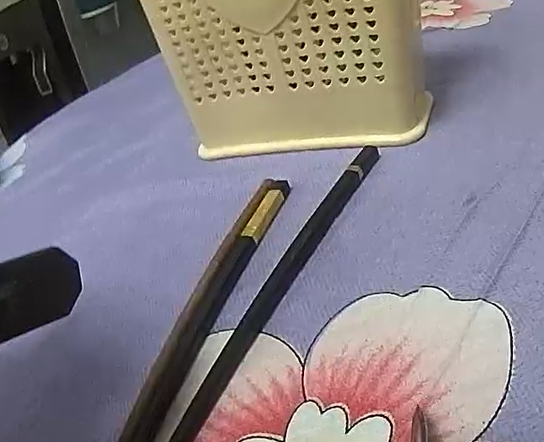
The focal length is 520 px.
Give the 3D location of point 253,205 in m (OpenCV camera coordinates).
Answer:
(-0.009, -0.007, 0.240)

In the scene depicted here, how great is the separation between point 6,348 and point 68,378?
6.0cm

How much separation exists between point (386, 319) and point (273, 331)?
4.1 cm

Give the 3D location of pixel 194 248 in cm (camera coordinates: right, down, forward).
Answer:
(-3.6, 1.2, 23.8)

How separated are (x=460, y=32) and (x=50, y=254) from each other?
1.161 ft

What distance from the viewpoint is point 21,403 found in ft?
0.650

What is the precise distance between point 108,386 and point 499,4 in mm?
442

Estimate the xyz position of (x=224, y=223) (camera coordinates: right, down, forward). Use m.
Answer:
(-0.022, 0.001, 0.245)

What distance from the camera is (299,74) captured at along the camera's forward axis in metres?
0.253

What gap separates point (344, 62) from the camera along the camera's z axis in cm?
24.2

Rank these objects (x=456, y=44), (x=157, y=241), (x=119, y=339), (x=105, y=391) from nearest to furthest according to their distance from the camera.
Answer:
1. (x=105, y=391)
2. (x=119, y=339)
3. (x=157, y=241)
4. (x=456, y=44)

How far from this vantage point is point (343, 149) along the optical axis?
268mm

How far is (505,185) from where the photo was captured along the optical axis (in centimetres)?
20.8

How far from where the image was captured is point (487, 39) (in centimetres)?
35.1

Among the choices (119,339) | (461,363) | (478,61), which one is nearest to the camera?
(461,363)

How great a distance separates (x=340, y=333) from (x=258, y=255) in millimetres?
60

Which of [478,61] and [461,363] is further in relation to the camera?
[478,61]

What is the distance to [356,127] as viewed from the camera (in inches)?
10.37

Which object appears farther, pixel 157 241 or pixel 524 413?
pixel 157 241

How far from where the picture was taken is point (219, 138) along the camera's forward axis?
11.76 inches

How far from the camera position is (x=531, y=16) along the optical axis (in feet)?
1.251

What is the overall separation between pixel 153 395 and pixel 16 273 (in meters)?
0.077

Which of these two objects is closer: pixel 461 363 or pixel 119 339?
pixel 461 363
